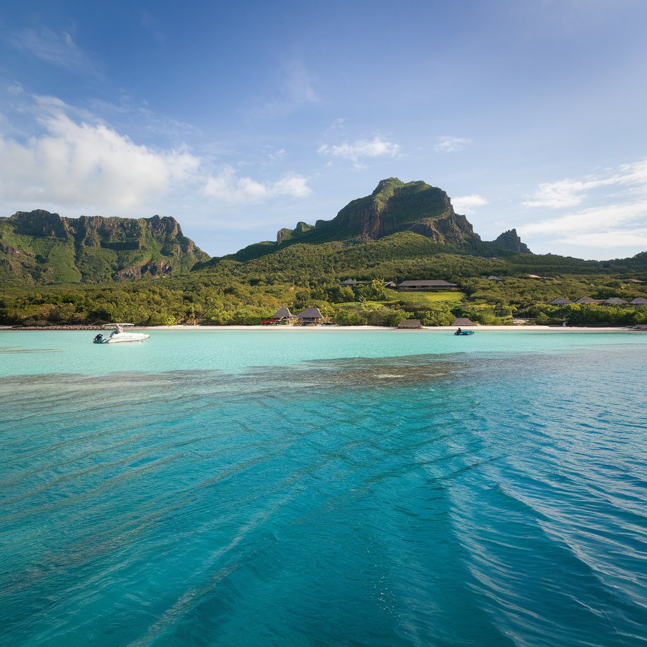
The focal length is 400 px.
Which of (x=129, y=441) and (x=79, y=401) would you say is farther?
(x=79, y=401)

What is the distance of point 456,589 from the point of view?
451cm

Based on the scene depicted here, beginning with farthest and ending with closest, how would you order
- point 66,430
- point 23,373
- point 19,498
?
point 23,373, point 66,430, point 19,498

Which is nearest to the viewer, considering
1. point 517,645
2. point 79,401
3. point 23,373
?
point 517,645

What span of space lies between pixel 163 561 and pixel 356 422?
732cm

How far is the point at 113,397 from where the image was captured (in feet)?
50.8

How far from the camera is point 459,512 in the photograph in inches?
250

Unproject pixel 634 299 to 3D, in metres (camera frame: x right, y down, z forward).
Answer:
(54.69, -4.16, 70.75)

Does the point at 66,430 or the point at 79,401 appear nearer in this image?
the point at 66,430

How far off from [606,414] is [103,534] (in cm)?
1330

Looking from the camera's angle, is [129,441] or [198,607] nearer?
[198,607]

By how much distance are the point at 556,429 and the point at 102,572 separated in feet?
35.0

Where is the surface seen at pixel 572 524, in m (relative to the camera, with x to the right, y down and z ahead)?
(3.62, 2.92, 5.85)

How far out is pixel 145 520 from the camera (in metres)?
6.07

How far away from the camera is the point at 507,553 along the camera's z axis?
517 cm

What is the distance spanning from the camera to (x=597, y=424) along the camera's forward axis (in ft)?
36.6

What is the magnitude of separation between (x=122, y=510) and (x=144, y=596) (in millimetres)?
2287

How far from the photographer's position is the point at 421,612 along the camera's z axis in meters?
4.14

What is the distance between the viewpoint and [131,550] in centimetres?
527

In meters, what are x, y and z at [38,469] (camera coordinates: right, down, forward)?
(-5.70, 2.92, 8.04)

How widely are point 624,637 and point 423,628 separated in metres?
1.83

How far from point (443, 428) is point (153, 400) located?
1024 centimetres

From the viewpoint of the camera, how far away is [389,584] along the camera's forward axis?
15.0 ft
